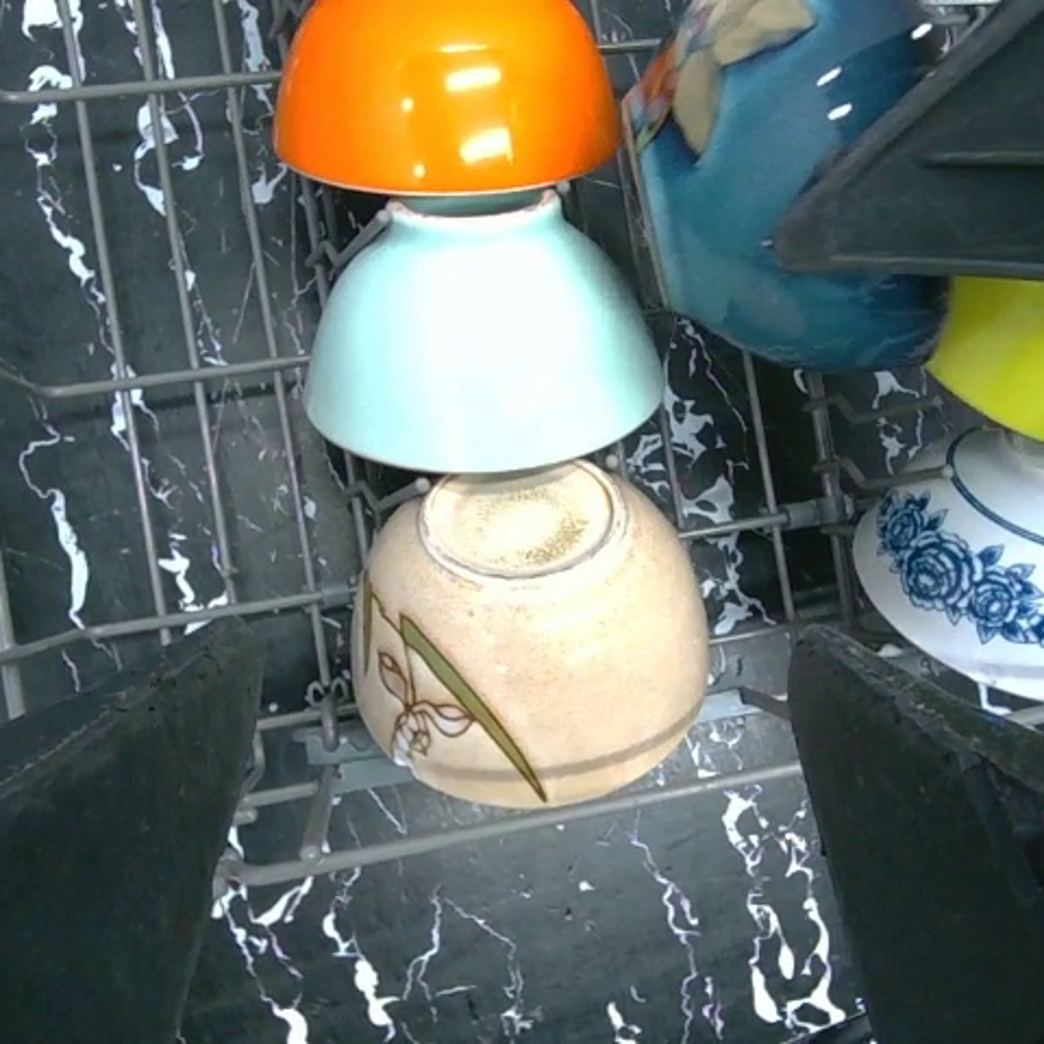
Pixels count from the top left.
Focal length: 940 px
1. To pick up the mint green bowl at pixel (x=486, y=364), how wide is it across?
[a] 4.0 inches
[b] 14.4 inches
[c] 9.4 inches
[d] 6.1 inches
a
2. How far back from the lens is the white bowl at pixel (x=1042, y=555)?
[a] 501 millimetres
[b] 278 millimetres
b
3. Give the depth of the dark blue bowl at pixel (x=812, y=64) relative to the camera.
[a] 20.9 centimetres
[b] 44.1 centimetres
a
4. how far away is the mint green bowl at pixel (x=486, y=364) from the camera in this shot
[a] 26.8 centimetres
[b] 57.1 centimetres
a
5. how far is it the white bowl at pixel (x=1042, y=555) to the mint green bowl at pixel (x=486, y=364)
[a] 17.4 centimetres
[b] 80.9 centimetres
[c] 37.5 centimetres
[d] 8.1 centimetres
a
